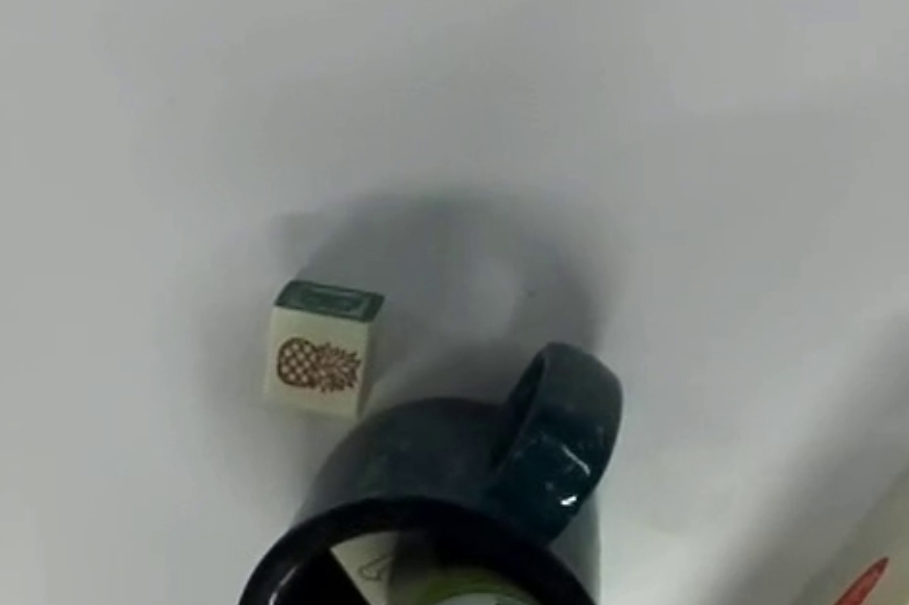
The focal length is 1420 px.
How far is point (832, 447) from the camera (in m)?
0.439
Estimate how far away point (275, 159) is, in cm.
42.3
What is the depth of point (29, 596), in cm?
49.5
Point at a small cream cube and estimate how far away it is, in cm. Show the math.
Pixel: (320, 312)
Endpoints: (307, 410), (331, 286)
Size in pixels = sqrt((331 - 307)^2 + (410 - 286)^2) = 126 px
Actual size ≈ 3.7 cm
Distance from the camera = focal length * actual size / size in pixels = 1420 * 3.7 / 126 = 41.7 cm
